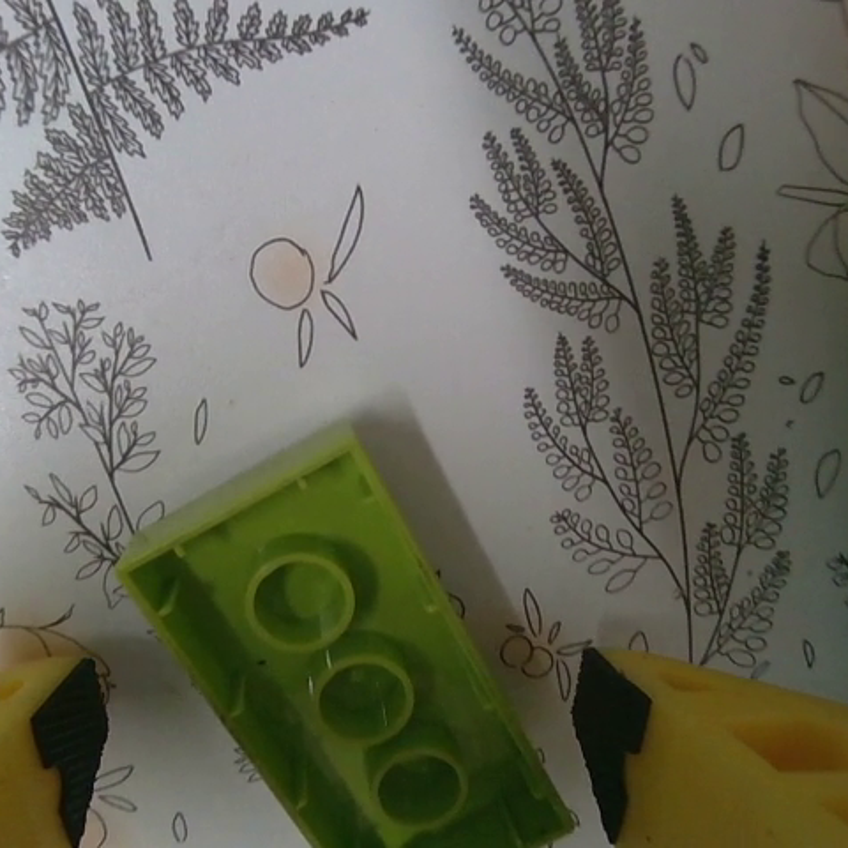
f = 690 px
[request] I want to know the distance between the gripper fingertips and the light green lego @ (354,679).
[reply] roughly 4mm
